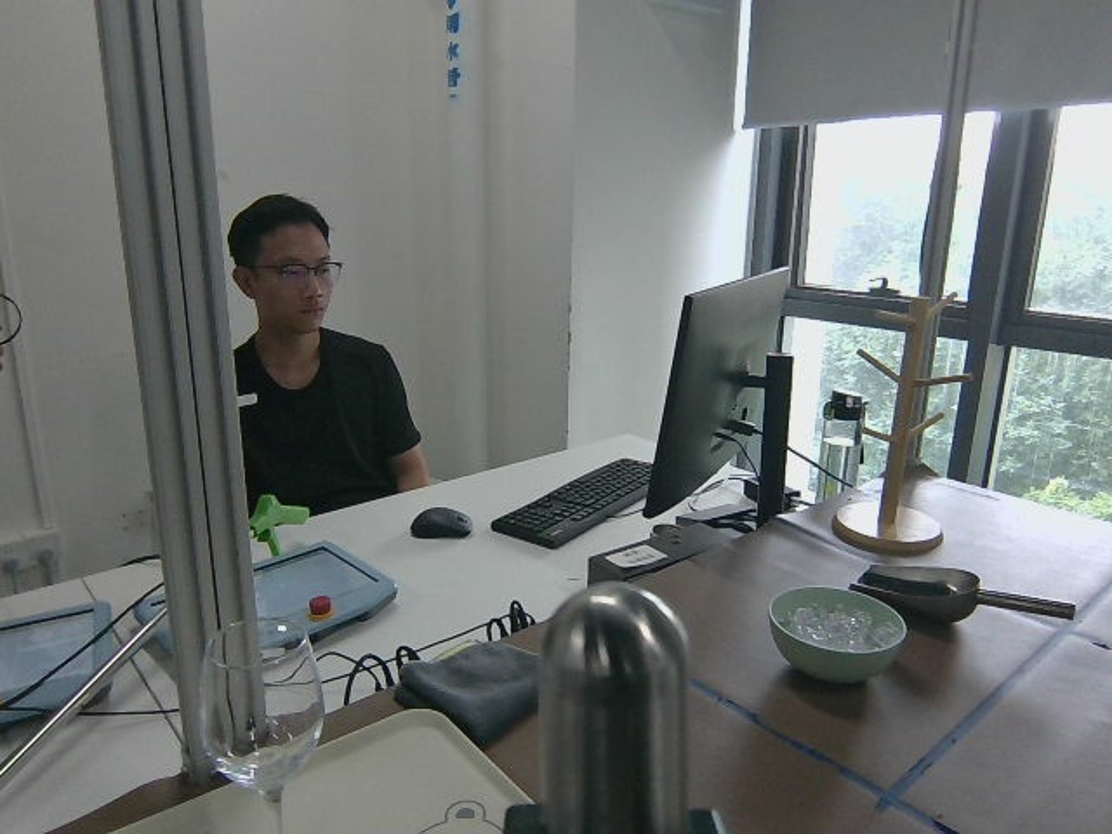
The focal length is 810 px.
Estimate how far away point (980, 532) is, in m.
1.173
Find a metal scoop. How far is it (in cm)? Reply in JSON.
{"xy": [944, 595], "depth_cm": 91.4}
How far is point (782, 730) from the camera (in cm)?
74.0
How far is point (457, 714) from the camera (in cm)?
73.5
